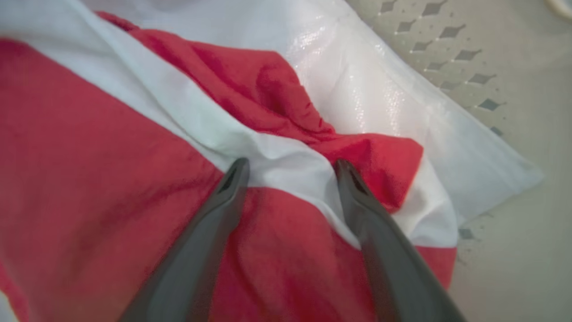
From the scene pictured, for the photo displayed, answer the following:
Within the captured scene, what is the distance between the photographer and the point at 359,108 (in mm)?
110

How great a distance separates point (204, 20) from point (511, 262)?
0.601 ft

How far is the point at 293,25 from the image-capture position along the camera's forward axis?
11.6 centimetres

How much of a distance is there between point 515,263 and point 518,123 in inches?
2.29

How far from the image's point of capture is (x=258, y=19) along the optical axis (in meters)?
0.116

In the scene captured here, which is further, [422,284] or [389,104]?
[389,104]

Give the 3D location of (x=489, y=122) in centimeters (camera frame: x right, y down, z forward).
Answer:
(9.1, -1.4, 9.5)

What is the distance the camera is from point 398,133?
10.8cm

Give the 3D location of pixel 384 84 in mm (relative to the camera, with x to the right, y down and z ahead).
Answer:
(50, -35, 111)

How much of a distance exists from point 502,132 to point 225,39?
0.456ft

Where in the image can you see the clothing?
(89, 187)

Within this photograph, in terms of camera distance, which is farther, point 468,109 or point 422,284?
point 468,109

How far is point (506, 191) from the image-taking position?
0.307 feet

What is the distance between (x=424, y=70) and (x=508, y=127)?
43 mm

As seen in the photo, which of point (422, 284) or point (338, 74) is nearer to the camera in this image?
point (422, 284)

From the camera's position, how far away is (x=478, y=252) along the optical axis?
0.096 m

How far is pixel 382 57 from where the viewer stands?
111mm

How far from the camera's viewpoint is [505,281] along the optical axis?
0.275 feet
